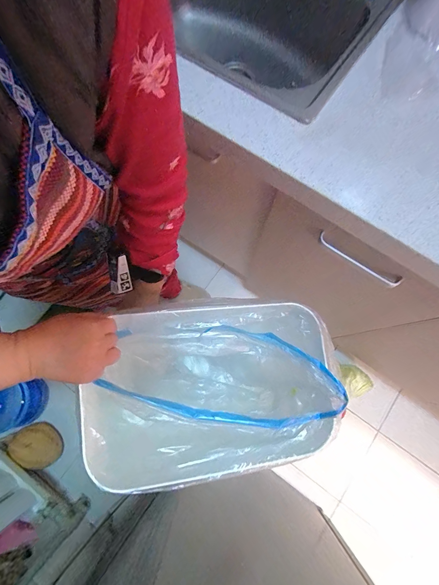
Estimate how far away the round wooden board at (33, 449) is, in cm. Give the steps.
Edges: (11, 459), (60, 434)
True size ≈ 20.1 cm
Size in the image = √((60 - 11)² + (459 - 434)²) = 55 px
Focal length ≈ 280 px
Distance from the camera = focal length × true size / size in the image = 280 × 20.1 / 55 = 102.3 cm
